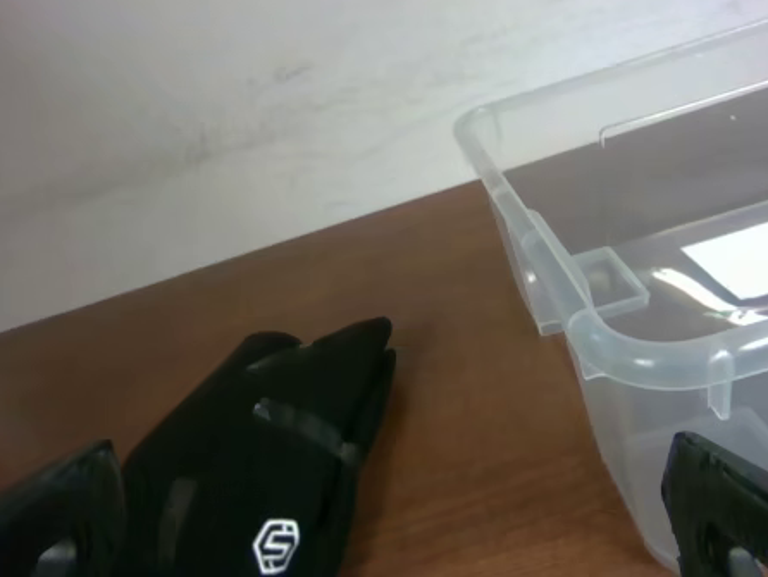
How much further along its pointing direction must the tool tip go to reach the level of the white logo seen at <279, 534>? Still 10.0 cm.
what in-plane offset gets the end effector aligned with the white logo seen at <279, 534> in the wrist cam view Needs 5.2 cm to the left and 14.4 cm down to point at the white logo seen at <279, 534>.
